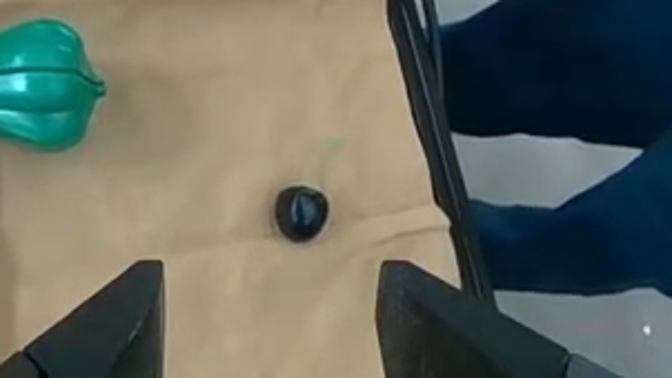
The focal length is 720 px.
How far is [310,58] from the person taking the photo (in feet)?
1.151

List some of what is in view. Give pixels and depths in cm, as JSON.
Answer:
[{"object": "green toy pepper", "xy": [21, 85], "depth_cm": 24.5}]

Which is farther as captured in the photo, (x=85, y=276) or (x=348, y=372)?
(x=348, y=372)

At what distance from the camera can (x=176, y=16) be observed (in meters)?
0.316

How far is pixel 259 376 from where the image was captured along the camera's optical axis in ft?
1.011

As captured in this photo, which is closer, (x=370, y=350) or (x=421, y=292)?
(x=421, y=292)

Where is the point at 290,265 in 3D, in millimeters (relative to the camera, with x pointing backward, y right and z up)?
(-326, -22, -34)

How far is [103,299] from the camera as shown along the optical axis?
0.286 feet

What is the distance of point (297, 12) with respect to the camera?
0.351 m

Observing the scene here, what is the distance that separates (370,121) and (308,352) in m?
0.117

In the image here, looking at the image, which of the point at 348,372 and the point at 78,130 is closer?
the point at 78,130

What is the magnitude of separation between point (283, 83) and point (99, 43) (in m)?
0.089

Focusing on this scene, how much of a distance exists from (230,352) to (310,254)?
0.193ft

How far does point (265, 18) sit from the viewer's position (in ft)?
1.118

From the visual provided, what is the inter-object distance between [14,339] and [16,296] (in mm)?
16

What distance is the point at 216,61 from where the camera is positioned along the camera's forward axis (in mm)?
323

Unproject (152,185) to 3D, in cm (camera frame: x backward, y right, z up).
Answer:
(-29.6, -7.8, 0.1)

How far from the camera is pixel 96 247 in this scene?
10.96 inches
